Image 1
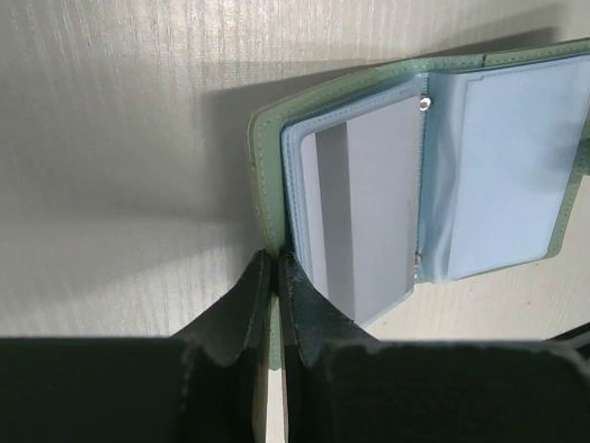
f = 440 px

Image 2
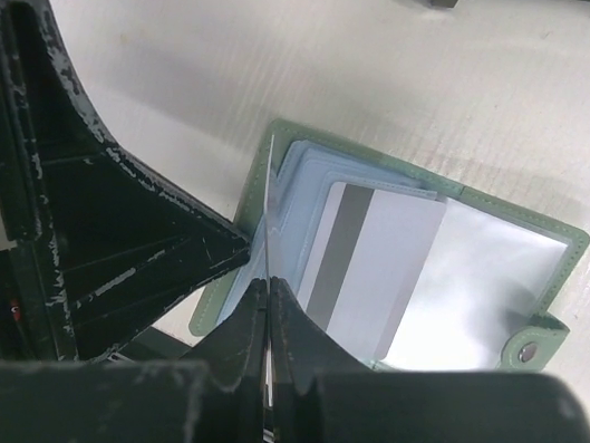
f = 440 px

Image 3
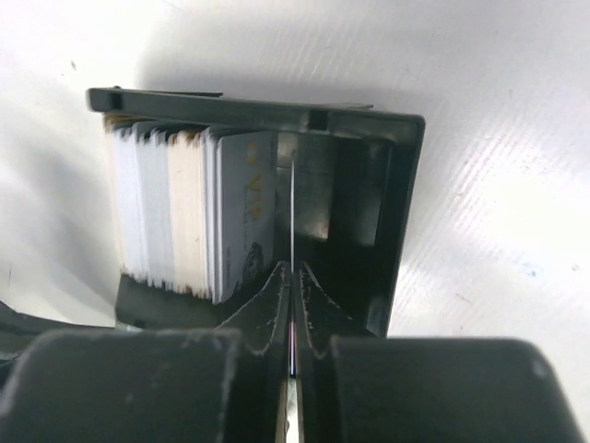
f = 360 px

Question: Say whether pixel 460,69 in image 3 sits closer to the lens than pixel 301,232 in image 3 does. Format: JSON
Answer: {"estimate": true}

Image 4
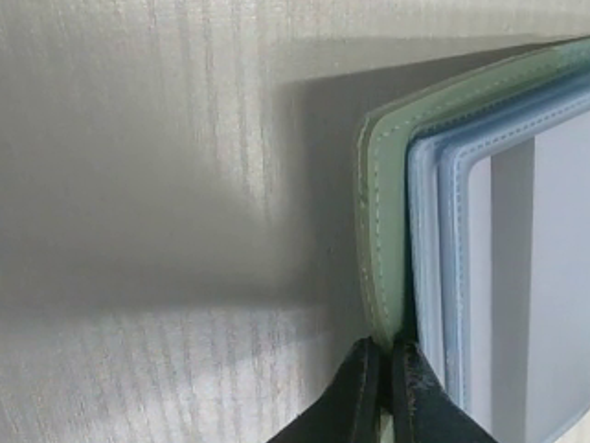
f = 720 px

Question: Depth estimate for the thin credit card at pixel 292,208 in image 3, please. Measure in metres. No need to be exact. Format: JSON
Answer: {"estimate_m": 0.22}

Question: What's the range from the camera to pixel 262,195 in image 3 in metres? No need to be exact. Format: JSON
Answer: {"estimate_m": 0.21}

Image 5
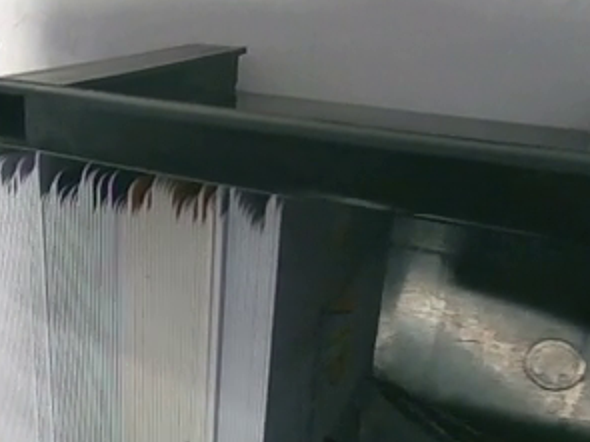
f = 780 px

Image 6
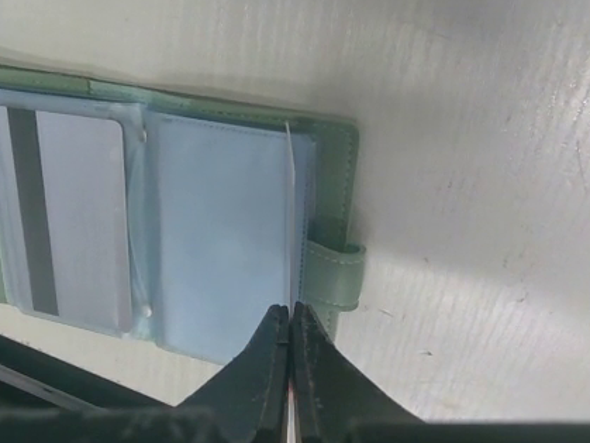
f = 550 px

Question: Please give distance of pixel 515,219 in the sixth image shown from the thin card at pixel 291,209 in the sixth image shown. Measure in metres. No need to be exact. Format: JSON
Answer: {"estimate_m": 0.07}

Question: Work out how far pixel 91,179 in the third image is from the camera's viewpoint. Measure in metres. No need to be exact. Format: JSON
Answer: {"estimate_m": 0.28}

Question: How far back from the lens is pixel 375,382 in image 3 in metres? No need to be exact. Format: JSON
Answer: {"estimate_m": 0.03}

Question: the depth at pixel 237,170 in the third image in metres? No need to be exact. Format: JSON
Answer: {"estimate_m": 0.18}

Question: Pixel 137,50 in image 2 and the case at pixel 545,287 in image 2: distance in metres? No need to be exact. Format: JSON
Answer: {"estimate_m": 0.23}

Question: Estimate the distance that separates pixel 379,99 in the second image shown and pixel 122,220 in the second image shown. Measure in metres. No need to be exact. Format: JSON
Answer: {"estimate_m": 0.14}

